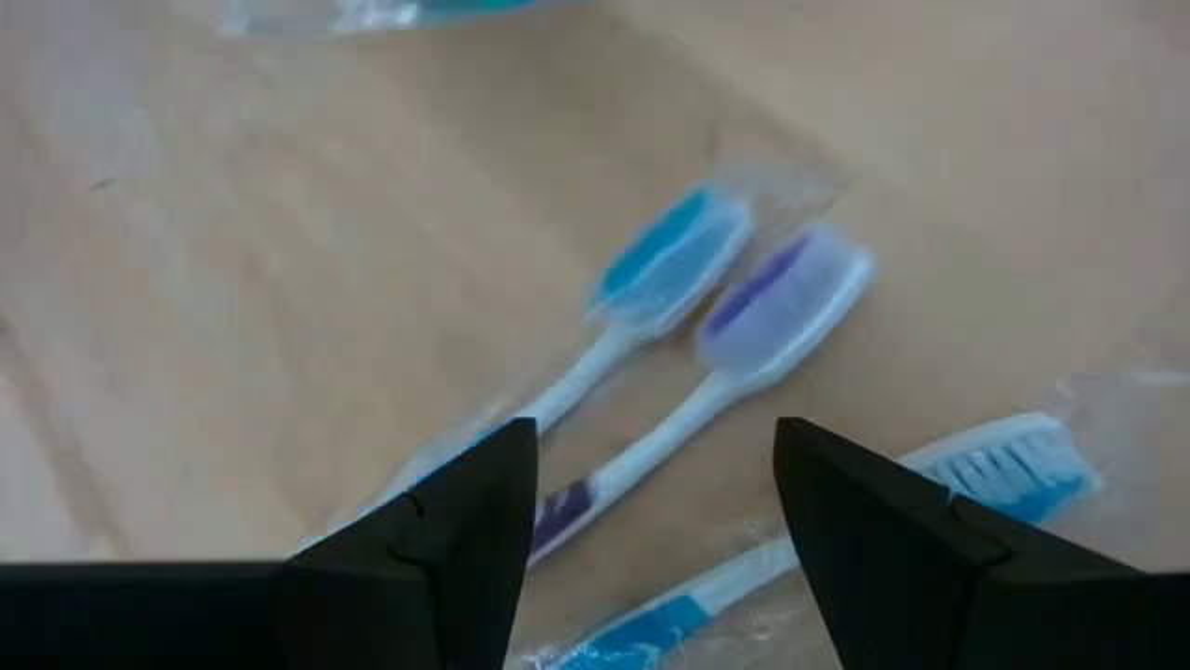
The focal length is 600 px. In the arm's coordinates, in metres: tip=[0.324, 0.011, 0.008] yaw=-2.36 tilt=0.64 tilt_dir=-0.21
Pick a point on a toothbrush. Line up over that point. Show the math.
Toothbrush: pixel (778, 313)
Where the gripper would land: (669, 437)
Offset right in the picture ~ 0.021 m
Offset up in the picture ~ 0.024 m
Picture right, in the arm's axes = (cos(yaw), sin(yaw)) = (cos(-2.36), sin(-2.36)) = (-0.710, -0.704)
Picture up, in the arm's axes = (-sin(yaw), cos(yaw)) = (0.704, -0.710)
Move = offset right * picture right + offset up * picture up = 0.021 * (-0.710, -0.704) + 0.024 * (0.704, -0.710) = (0.002, -0.032) m
Goal = tip + move = (0.324, 0.011) + (0.002, -0.032) = (0.326, -0.021) m
Distance to move = sqrt(0.002**2 + (-0.032)**2) = 0.032 m
Already lined up (within 0.02 m)? 0.032 >= 0.02, so no
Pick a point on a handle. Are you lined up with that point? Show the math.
Handle: pixel (618, 341)
Where the gripper would land: (669, 437)
Offset right in the picture ~ -0.011 m
Offset up in the picture ~ 0.020 m
Picture right, in the arm's axes = (cos(yaw), sin(yaw)) = (cos(-2.36), sin(-2.36)) = (-0.710, -0.704)
Picture up, in the arm's axes = (-sin(yaw), cos(yaw)) = (0.704, -0.710)
Move = offset right * picture right + offset up * picture up = -0.011 * (-0.710, -0.704) + 0.020 * (0.704, -0.710) = (0.022, -0.006) m
Goal = tip + move = (0.324, 0.011) + (0.022, -0.006) = (0.346, 0.005) m
Distance to move = sqrt(0.022**2 + (-0.006)**2) = 0.023 m
Lined up (within 0.02 m)? 0.023 >= 0.02, so no
